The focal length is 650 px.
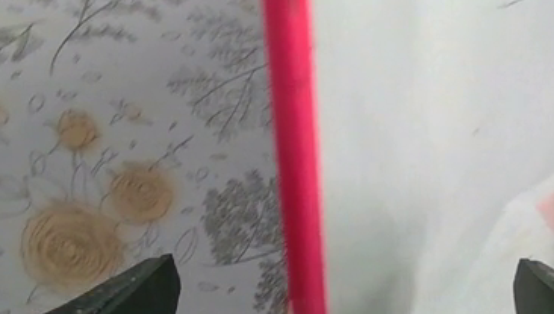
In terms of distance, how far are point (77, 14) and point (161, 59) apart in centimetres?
4.4

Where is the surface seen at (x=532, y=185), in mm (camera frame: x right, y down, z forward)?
(94, 11, 232)

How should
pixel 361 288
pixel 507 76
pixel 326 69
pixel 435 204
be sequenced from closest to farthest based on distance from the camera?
pixel 326 69 → pixel 361 288 → pixel 435 204 → pixel 507 76

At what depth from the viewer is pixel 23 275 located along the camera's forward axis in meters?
0.26

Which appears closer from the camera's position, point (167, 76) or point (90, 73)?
point (90, 73)

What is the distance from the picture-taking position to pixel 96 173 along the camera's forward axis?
294mm

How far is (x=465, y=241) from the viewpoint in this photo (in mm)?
183

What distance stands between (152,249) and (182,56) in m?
0.11

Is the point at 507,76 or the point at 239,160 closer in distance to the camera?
the point at 507,76

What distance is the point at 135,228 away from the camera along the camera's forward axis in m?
0.29

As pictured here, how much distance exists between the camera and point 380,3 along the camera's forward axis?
113mm

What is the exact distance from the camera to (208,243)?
304mm

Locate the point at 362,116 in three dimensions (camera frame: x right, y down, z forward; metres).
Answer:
(0.016, -0.007, 0.117)

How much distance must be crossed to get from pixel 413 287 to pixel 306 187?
64 mm

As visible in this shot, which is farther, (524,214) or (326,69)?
(524,214)

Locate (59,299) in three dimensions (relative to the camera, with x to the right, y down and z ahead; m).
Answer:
(-0.083, 0.055, 0.259)

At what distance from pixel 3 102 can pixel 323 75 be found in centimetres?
22.1

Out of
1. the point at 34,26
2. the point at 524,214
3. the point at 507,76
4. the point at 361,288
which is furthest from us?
the point at 34,26

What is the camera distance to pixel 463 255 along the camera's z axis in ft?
0.61

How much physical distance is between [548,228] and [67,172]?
0.21 metres

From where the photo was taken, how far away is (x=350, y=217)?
12.3cm

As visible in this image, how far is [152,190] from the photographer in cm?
30.3

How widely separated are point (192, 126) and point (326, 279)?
22.0 centimetres
